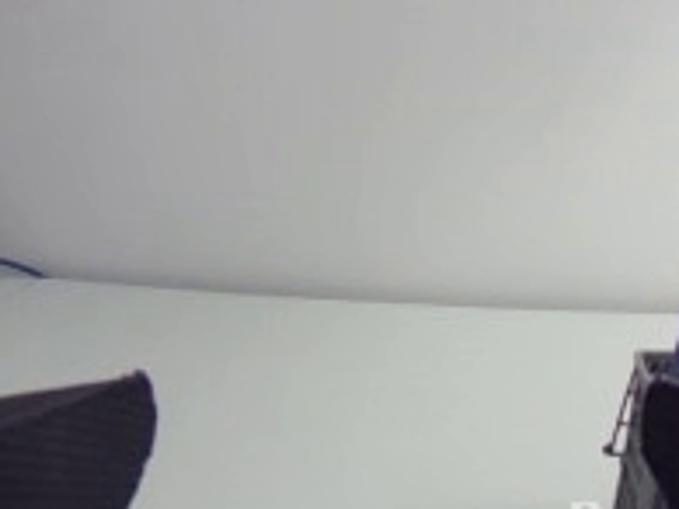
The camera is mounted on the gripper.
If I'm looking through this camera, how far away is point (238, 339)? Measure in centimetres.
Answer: 69.4 centimetres
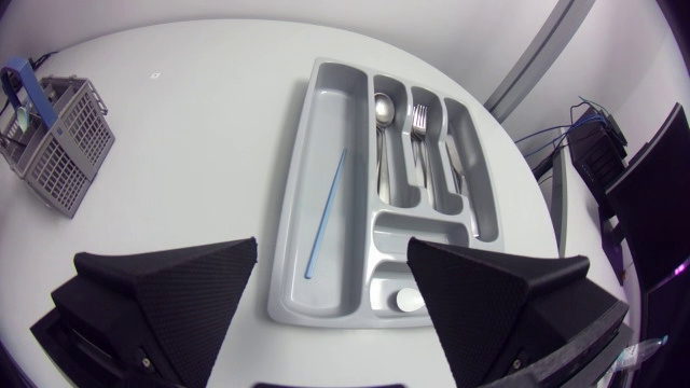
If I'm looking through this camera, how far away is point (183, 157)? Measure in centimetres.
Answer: 27.3 centimetres
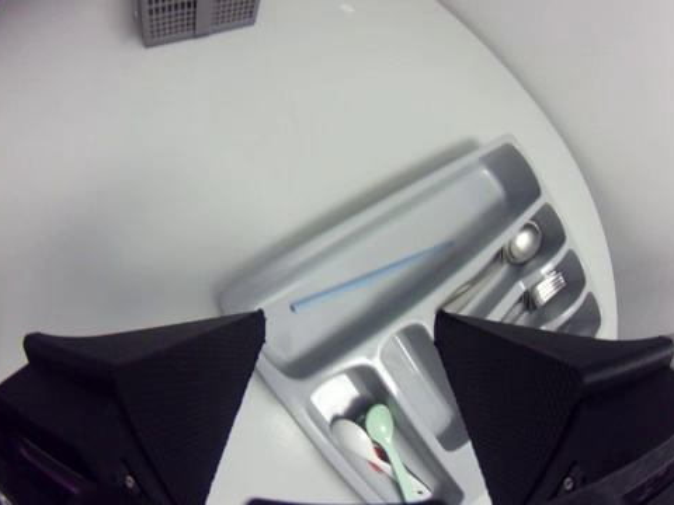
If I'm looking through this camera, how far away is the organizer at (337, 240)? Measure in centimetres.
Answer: 23.4 centimetres
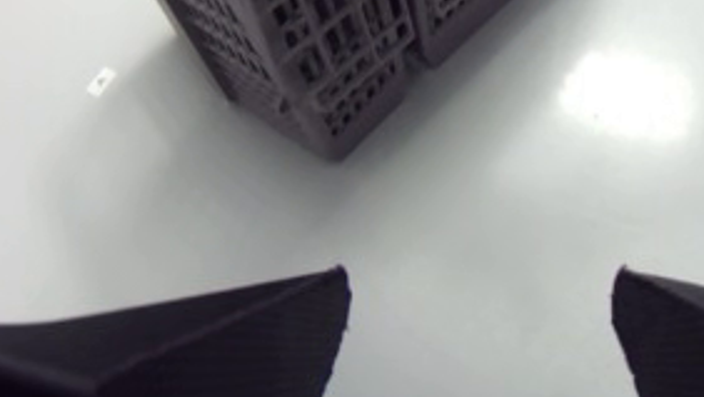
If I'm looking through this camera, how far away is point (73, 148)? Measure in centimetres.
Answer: 28.4 centimetres
